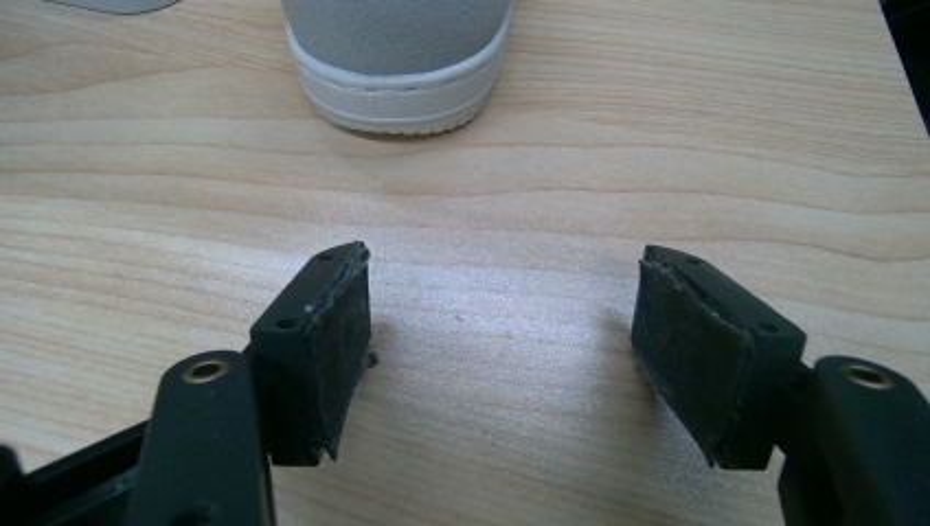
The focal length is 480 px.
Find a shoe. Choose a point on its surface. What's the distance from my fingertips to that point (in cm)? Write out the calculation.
Where the fingertips would meet: pixel (501, 290), depth ≈ 11.2 cm
Shoe: pixel (398, 58), depth ≈ 11.2 cm
Forward = object depth - fingertip depth = 11.2 - 11.2 = 0.0 cm
Right of the fingertips ≈ -2.4 cm
Down from the fingertips ≈ -5.5 cm
Distance = sqrt(forward^2 + right^2 + down^2) = sqrt(0.0^2 + (-2.4)^2 + (-5.5)^2) = 6.0 cm
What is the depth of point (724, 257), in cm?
11.8
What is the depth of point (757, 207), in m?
0.125
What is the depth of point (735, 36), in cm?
15.9
